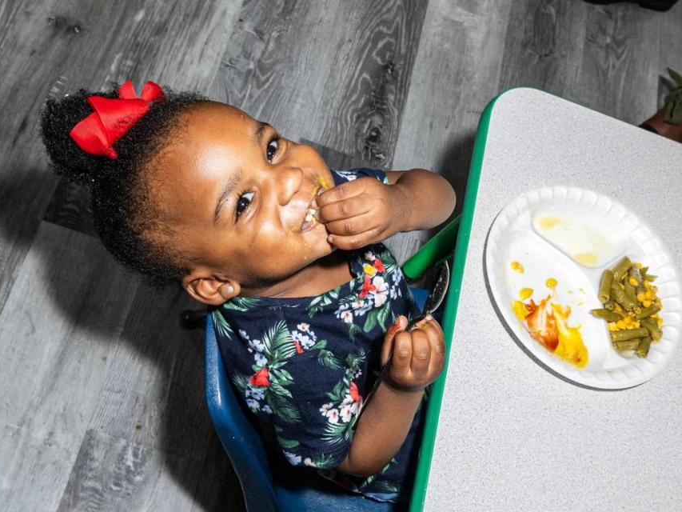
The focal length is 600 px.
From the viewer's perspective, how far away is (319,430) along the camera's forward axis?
0.82 meters

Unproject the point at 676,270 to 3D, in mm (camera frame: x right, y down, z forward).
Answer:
(496, 21, 885)

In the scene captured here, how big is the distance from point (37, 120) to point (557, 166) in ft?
4.70

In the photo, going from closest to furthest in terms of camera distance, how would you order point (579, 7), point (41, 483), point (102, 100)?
1. point (102, 100)
2. point (41, 483)
3. point (579, 7)

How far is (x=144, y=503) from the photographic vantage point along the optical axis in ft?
4.59

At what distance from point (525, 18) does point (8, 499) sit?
2038mm

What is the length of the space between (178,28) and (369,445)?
150 cm

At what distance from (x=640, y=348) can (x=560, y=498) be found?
24 cm

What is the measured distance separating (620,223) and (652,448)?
324 millimetres

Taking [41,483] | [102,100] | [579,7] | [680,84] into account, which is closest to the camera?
[102,100]

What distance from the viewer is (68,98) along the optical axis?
0.81m

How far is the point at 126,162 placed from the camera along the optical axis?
751mm

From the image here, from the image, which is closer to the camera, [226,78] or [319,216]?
[319,216]

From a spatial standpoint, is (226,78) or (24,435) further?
(226,78)

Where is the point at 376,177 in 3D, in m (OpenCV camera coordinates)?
(0.06, -0.14, 1.03)

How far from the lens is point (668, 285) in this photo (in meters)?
0.88

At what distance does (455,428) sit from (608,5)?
6.24 feet

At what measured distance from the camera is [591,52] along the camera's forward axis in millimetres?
2006

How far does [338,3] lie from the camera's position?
197 centimetres

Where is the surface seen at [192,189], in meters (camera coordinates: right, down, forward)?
(-0.18, -0.08, 0.74)

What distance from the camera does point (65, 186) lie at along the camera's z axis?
5.39ft

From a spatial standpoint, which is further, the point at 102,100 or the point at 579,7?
the point at 579,7

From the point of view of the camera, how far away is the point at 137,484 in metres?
1.41
